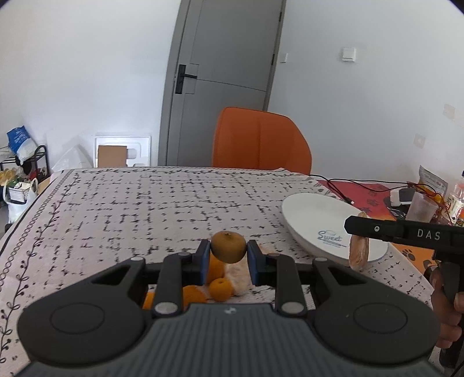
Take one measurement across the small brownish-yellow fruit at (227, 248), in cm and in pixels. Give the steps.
True size ~ 2.2 cm
Edge pixels: (225, 263), (230, 231)
Apparent size = sqrt((230 - 225)**2 + (263 - 231)**2) = 32 px
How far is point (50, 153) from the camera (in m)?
1.308
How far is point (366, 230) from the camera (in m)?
0.156
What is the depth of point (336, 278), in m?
0.080
